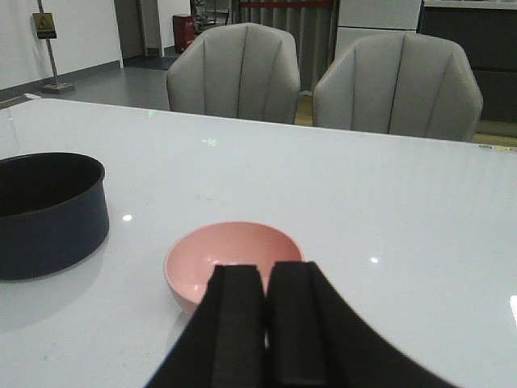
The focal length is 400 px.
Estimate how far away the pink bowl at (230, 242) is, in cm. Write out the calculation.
True size: about 13.5 cm
Edges: (167, 280), (291, 238)
Apparent size = sqrt((291 - 167)^2 + (280 - 238)^2) = 131 px
Depth = focal length * true size / apparent size = 400 * 13.5 / 131 = 41.2 cm
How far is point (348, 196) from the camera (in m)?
0.627
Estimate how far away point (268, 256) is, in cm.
43.2
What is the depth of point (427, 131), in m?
1.214
